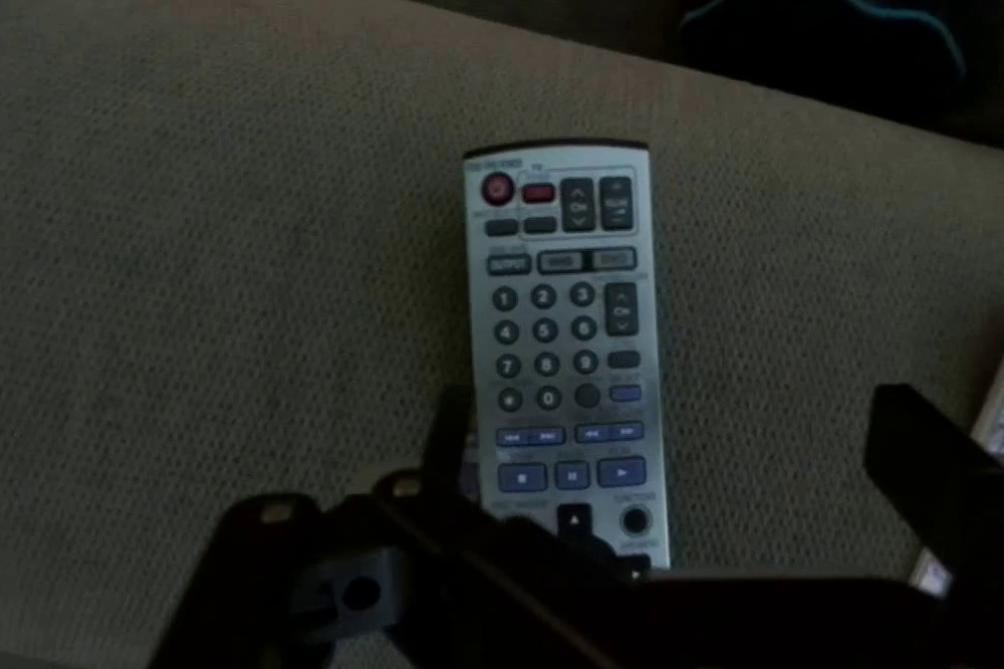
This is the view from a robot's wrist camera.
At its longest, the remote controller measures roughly 11 cm.
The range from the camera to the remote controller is 21 cm.
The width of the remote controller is 5 cm.
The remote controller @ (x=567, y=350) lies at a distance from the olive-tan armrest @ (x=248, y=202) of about 11 cm.
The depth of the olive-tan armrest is 22 cm.
